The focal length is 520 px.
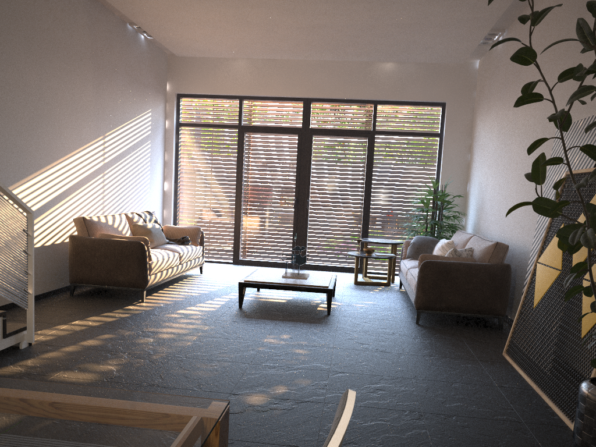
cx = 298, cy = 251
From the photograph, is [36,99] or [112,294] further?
[112,294]

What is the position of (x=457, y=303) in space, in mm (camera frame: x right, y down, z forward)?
(1646, 532, 5311)

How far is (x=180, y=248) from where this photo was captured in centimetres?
705

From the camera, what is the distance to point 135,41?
7533 mm

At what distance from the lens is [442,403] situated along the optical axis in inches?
131

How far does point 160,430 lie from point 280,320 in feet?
13.3

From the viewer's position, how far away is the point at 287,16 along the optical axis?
6.24 metres

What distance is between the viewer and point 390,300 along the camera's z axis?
6659 mm

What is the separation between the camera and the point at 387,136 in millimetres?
8658

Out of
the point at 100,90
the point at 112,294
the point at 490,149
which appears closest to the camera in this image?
the point at 112,294

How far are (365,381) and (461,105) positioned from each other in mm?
6097

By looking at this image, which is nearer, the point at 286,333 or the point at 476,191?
the point at 286,333

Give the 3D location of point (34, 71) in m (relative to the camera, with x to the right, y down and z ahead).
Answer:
(-2.70, -1.84, 5.27)

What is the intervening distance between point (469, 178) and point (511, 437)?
20.0 ft

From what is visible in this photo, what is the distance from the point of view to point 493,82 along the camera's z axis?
23.5 ft

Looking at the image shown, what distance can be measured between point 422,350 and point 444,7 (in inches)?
149

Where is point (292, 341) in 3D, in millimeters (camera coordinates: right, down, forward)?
(-49, 789, 4545)

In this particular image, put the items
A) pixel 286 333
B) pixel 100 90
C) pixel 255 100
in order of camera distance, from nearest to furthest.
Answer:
1. pixel 286 333
2. pixel 100 90
3. pixel 255 100

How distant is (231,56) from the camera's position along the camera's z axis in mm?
8247

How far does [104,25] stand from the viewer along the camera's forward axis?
21.7 feet

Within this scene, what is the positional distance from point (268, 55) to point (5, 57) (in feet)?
13.5

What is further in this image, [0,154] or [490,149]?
[490,149]

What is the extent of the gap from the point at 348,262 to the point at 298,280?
3174mm
